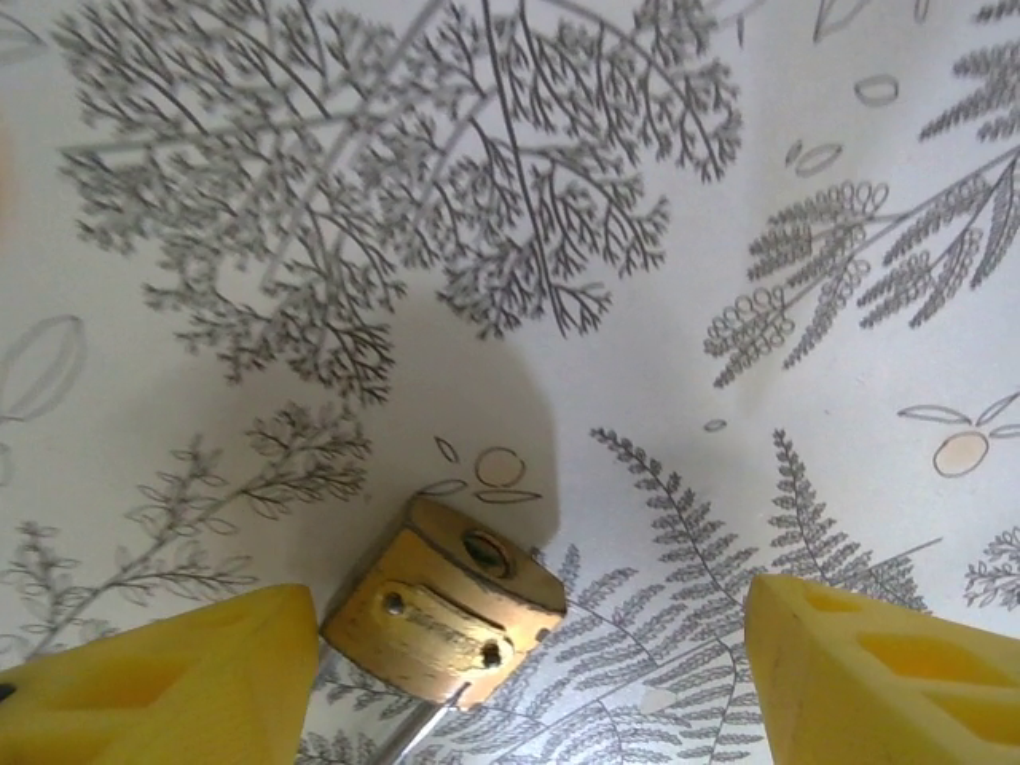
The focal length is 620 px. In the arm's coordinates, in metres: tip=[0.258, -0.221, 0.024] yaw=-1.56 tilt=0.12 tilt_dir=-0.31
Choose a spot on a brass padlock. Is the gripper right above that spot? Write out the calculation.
Brass padlock: at (443, 603)
Where the gripper would land: (527, 610)
Error right in the picture ≈ -0.012 m
Error up in the picture ≈ 0.004 m
Picture right, in the arm's axes = (cos(yaw), sin(yaw)) = (cos(-1.56), sin(-1.56)) = (0.011, -1.000)
Picture up, in the arm's axes = (-sin(yaw), cos(yaw)) = (1.000, 0.011)
Move = error right · picture right + error up · picture up = -0.012 · (0.011, -1.000) + 0.004 · (1.000, 0.011) = (0.004, 0.012) m
Target = tip + move = (0.258, -0.221) + (0.004, 0.012) = (0.262, -0.209) m
Length of the move = √(0.004² + 0.012²) = 0.013 m
Lined up (within 0.02 m)? 0.013 < 0.02, so yes
